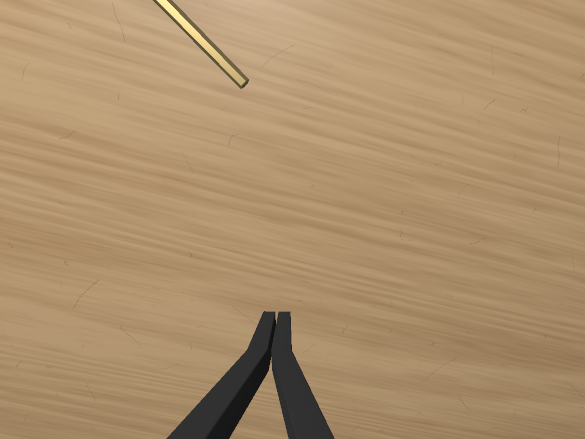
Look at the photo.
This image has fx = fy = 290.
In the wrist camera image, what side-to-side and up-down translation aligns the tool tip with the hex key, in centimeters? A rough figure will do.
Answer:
left by 5, up by 12
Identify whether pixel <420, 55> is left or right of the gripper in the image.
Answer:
right
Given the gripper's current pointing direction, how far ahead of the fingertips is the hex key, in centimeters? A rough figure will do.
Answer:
6
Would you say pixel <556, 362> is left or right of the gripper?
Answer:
right
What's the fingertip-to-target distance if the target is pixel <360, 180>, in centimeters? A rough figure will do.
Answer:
8
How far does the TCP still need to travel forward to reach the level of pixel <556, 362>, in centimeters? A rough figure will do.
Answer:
6
